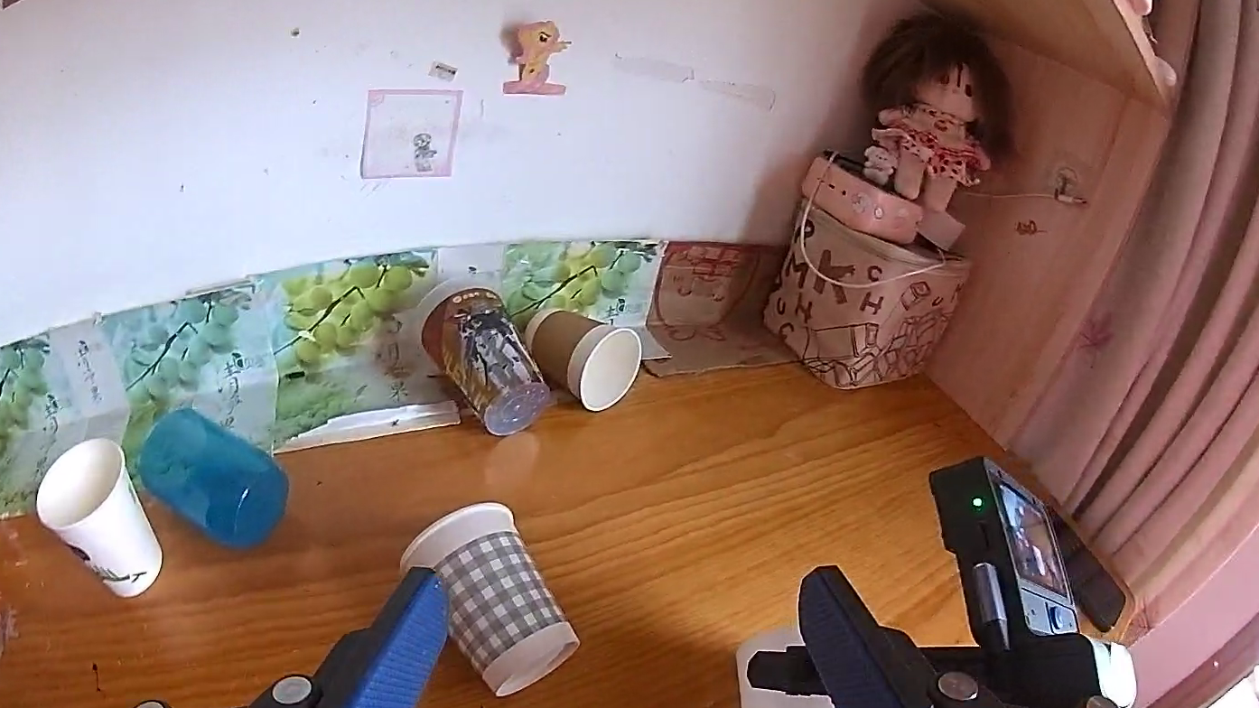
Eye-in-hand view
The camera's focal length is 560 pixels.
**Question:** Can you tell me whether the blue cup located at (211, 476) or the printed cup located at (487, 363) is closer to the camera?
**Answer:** The blue cup

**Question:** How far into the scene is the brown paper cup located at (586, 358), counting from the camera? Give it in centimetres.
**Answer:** ~43 cm

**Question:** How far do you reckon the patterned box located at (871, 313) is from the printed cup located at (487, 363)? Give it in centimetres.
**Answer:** ~38 cm

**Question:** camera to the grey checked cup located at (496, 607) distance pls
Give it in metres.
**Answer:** ~0.26 m

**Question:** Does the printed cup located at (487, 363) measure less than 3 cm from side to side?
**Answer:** No

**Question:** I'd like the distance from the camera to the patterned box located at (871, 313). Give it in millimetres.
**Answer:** ~513 mm

